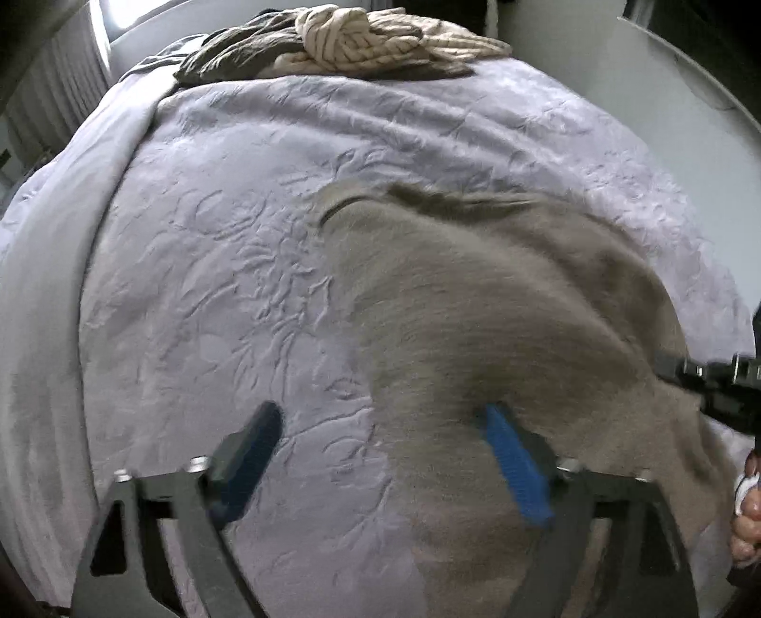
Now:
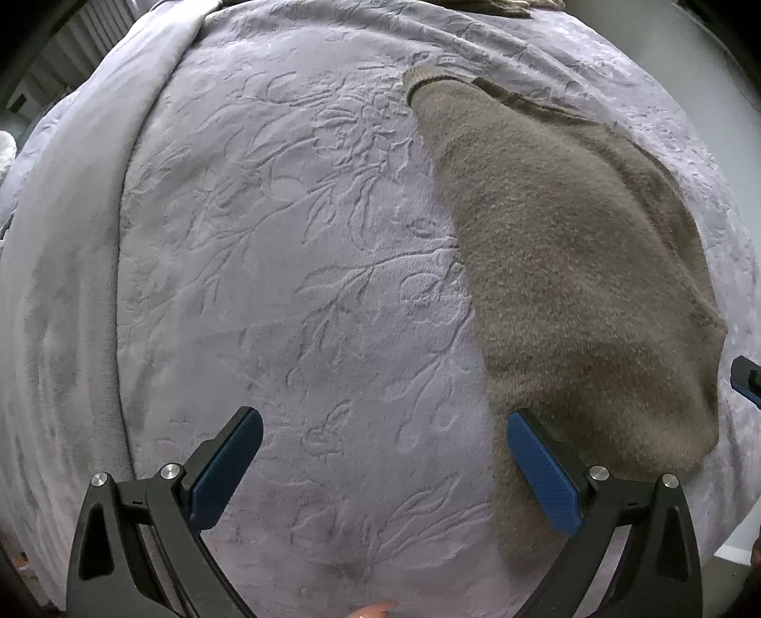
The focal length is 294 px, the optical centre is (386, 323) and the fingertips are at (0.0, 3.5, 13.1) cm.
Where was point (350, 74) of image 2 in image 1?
[271, 193]
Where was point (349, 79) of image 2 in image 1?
[270, 200]
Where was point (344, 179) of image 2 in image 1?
[263, 336]
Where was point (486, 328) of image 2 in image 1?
[411, 487]
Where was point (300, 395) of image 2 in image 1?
[248, 545]
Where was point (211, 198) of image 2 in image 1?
[151, 347]
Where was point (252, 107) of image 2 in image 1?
[181, 239]
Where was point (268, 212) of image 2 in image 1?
[199, 373]
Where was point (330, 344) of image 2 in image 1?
[266, 507]
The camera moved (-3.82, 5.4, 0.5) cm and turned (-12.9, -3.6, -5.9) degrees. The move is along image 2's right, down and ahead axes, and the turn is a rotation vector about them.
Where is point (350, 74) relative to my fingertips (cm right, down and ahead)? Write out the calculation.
Same point in image 1: (271, 193)
Lens distortion: too large to triangulate
Depth by eye ≈ 18.8 cm
Right of the camera ≈ -3.2 cm
Down from the camera ≈ -21.9 cm
Offset = (right, down, depth) − fingertips = (-3.2, -21.9, 18.8) − (0.0, 3.5, 13.1) = (-3.2, -25.4, 5.7) cm
Between the fingers? no
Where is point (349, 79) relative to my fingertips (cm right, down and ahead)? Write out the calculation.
Same point in image 1: (270, 200)
Lens distortion: too large to triangulate
Depth by eye ≈ 18.7 cm
Right of the camera ≈ -3.1 cm
Down from the camera ≈ -21.1 cm
Offset = (right, down, depth) − fingertips = (-3.1, -21.1, 18.7) − (0.0, 3.5, 13.1) = (-3.1, -24.6, 5.6) cm
Between the fingers? no
